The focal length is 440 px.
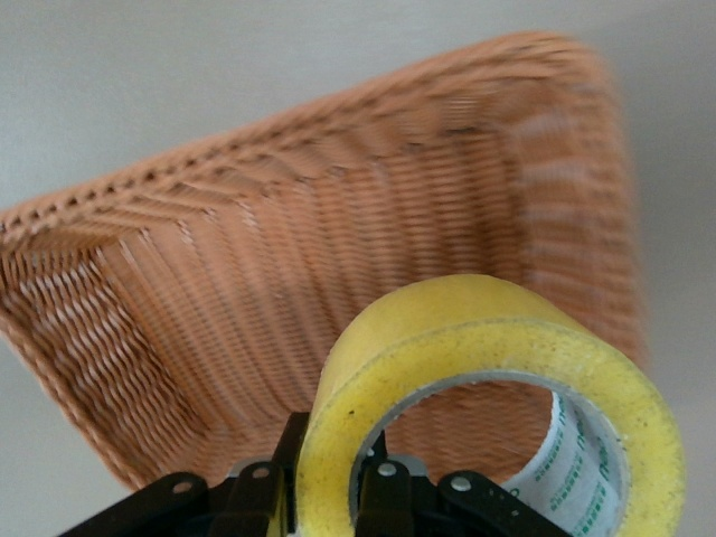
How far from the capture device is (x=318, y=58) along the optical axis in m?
0.22

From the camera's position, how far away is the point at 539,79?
0.17 meters

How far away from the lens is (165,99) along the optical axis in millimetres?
241

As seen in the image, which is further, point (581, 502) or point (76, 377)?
point (76, 377)

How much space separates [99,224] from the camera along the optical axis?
236mm

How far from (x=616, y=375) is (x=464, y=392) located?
202mm

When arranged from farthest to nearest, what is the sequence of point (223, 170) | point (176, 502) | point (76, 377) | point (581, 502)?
point (76, 377)
point (223, 170)
point (581, 502)
point (176, 502)

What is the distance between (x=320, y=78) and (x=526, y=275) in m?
0.16

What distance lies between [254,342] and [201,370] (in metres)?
0.05

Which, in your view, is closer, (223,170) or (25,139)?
(223,170)

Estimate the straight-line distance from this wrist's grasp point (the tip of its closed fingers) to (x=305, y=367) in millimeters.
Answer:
146

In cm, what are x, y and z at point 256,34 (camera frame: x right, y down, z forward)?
(-5.4, -12.3, 22.1)

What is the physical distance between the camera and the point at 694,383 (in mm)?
282

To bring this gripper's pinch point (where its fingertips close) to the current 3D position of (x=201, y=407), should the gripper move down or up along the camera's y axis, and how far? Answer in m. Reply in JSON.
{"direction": "down", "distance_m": 0.043}

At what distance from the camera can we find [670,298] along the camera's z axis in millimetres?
258

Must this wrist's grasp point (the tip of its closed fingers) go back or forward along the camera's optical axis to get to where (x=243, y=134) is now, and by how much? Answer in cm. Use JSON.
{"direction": "forward", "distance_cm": 2.1}

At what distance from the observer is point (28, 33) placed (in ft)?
0.77

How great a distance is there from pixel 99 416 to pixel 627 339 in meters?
0.32

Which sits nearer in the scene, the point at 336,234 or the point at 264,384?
the point at 336,234

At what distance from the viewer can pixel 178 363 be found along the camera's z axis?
1.053 ft

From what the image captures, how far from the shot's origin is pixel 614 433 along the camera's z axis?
0.374 feet

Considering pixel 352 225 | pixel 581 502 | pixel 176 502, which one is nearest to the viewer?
pixel 176 502

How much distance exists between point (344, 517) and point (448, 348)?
0.06 meters

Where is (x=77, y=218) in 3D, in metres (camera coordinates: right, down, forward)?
(-0.144, -0.028, 0.219)

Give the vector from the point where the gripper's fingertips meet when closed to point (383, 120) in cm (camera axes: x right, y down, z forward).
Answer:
(1.9, -12.6, 1.7)

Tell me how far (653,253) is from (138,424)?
1.154 ft

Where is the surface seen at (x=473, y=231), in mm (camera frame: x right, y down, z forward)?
(64, -24, 249)
